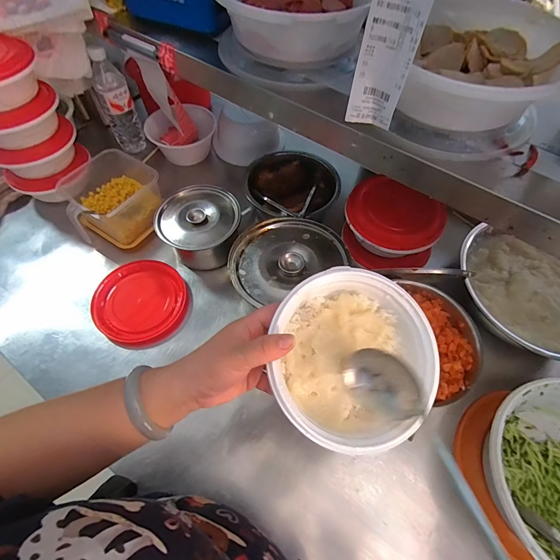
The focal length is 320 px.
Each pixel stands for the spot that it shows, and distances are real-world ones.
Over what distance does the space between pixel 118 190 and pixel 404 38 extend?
23.99 inches

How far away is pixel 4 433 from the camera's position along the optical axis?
0.265 m

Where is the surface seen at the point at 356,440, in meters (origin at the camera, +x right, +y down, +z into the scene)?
(0.067, 0.142, 0.288)

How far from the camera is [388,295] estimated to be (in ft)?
1.104

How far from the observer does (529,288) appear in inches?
22.33

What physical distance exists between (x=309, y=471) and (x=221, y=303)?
0.316 metres

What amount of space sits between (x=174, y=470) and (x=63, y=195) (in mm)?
581

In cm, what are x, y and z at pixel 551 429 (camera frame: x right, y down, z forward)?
(42.5, 23.5, 50.9)

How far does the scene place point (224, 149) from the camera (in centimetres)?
80.2

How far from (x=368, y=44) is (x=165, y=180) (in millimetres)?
627

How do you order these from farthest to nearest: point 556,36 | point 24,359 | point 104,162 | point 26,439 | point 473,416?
point 104,162
point 24,359
point 473,416
point 556,36
point 26,439

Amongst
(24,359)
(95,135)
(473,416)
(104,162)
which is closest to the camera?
(473,416)

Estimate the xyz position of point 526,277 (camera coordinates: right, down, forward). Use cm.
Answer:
(43.9, -0.4, 57.6)

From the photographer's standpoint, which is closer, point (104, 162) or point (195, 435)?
point (195, 435)

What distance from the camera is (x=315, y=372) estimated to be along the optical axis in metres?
0.317

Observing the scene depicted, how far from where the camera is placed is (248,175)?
0.701 metres

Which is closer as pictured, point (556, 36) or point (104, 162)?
point (556, 36)

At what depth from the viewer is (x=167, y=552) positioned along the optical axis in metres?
0.204

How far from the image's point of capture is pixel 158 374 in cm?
28.9

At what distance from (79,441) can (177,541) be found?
4.75 inches

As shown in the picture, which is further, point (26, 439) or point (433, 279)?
point (433, 279)

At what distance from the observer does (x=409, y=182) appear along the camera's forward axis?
636 millimetres

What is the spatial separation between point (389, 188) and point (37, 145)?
68.3 cm
